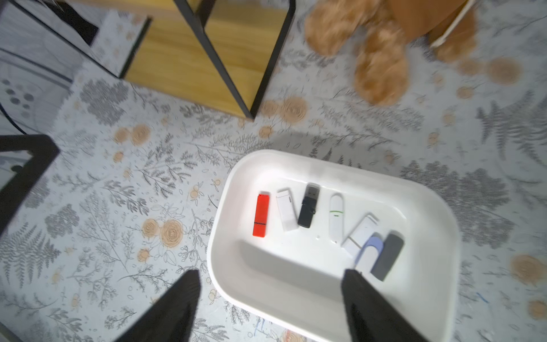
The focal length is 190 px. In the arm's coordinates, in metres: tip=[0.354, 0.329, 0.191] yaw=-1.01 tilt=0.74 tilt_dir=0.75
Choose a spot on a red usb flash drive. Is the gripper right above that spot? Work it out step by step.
Red usb flash drive: pixel (263, 201)
Going straight down, the gripper lands at: (294, 245)
Offset right in the picture ~ -0.044 m
Offset up in the picture ~ 0.056 m
Picture right, in the arm's axes = (cos(yaw), sin(yaw)) = (cos(-1.01), sin(-1.01)) = (0.532, -0.847)
Picture up, in the arm's axes = (-sin(yaw), cos(yaw)) = (0.847, 0.532)
Move = offset right * picture right + offset up * picture up = -0.044 * (0.532, -0.847) + 0.056 * (0.847, 0.532) = (0.024, 0.067) m
New position = tip + move = (0.354, 0.329) + (0.024, 0.067) = (0.378, 0.396) m
Length of the move = sqrt(0.024**2 + 0.067**2) = 0.071 m
Lined up (within 0.02 m)? 0.071 >= 0.02, so no
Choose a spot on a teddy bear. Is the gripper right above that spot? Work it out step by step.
Teddy bear: pixel (396, 22)
Going straight down, the gripper lands at: (294, 245)
Offset right in the picture ~ 0.148 m
Offset up in the picture ~ 0.274 m
Picture right, in the arm's axes = (cos(yaw), sin(yaw)) = (cos(-1.01), sin(-1.01)) = (0.532, -0.847)
Picture up, in the arm's axes = (-sin(yaw), cos(yaw)) = (0.847, 0.532)
Move = offset right * picture right + offset up * picture up = 0.148 * (0.532, -0.847) + 0.274 * (0.847, 0.532) = (0.311, 0.020) m
New position = tip + move = (0.354, 0.329) + (0.311, 0.020) = (0.665, 0.349) m
Length of the move = sqrt(0.311**2 + 0.020**2) = 0.312 m
Lined up (within 0.02 m)? 0.312 >= 0.02, so no
